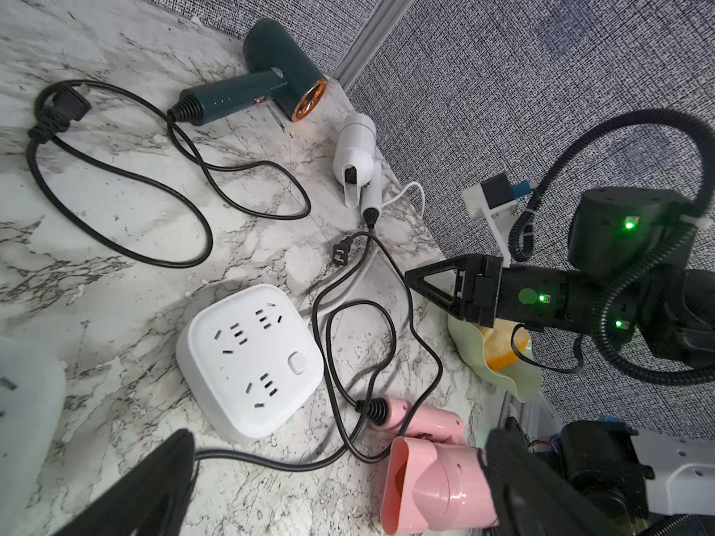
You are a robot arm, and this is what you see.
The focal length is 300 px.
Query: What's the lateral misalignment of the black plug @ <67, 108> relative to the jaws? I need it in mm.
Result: 198 mm left
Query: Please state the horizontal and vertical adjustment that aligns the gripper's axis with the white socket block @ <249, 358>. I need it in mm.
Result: 61 mm left, 61 mm down
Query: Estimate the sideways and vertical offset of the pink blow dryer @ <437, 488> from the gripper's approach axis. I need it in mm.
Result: 86 mm right, 177 mm down
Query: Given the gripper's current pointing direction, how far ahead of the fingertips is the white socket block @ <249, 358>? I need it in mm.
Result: 105 mm
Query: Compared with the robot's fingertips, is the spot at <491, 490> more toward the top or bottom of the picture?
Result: Bottom
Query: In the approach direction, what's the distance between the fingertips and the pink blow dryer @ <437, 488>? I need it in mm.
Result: 86 mm
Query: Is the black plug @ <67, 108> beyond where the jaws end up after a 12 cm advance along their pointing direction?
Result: Yes
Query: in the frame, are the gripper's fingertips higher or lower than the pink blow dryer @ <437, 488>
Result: Higher
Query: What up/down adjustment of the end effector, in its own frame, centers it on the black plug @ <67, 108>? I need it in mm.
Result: 90 mm up
